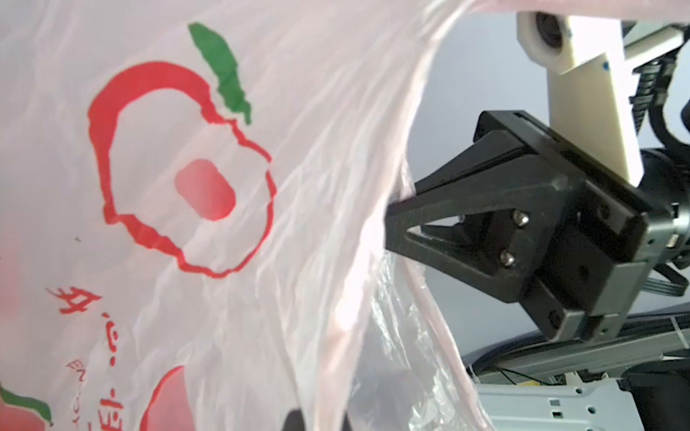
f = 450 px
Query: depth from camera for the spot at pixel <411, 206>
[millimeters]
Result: 206
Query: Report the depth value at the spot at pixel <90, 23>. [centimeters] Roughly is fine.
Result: 12
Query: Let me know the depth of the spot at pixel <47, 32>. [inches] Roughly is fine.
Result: 5
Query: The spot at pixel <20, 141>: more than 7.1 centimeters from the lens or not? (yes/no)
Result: yes
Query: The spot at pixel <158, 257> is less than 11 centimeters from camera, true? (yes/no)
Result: no
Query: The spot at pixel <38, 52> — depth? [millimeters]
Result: 125
